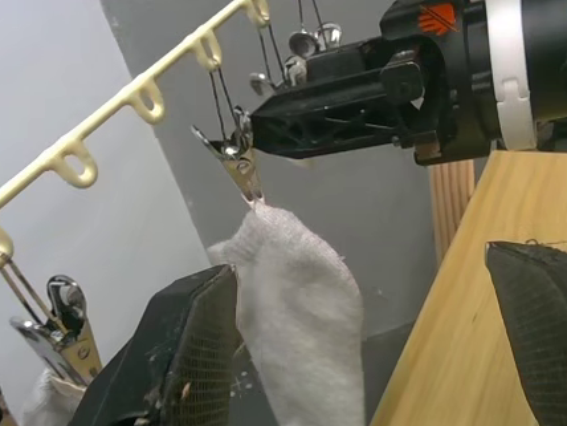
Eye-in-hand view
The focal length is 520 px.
Determine whether the surface at (x=432, y=125) is positioned at a distance of less than 8 centimetres from the camera. Write 1 for yes and 0 for no. 0
How far is the surface at (x=517, y=163) from where the picture was taken, in cm? 56.6
What is the Euclidean distance between the surface at (x=517, y=163) and the surface at (x=334, y=263), in cm? 43.0
Please give distance of the surface at (x=341, y=141) from the surface at (x=298, y=239). (Unit: cm) 4.3
Quick one: depth of the surface at (x=341, y=141), in cm? 19.1
Need depth of the surface at (x=298, y=239) from the camera. (Unit: cm) 20.8
Measure how far the surface at (x=550, y=190) and the surface at (x=432, y=125) are from each other. (Unit: cm) 40.0
